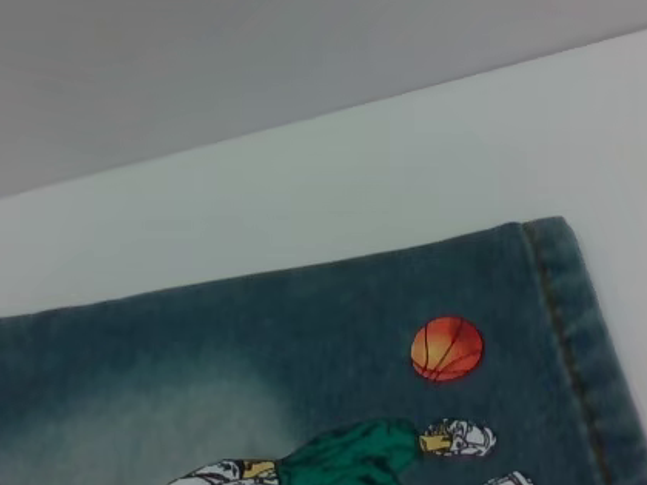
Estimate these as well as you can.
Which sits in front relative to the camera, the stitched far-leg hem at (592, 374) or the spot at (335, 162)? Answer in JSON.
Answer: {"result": "stitched far-leg hem at (592, 374)"}
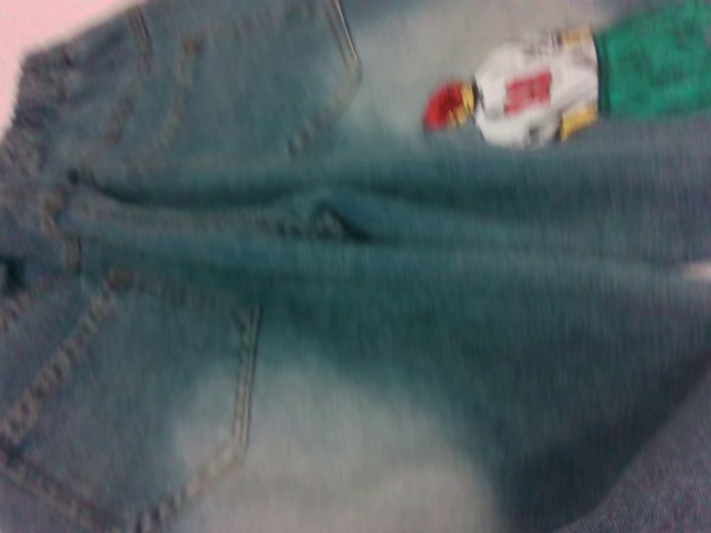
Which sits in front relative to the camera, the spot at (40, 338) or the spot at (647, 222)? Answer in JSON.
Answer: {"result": "spot at (647, 222)"}
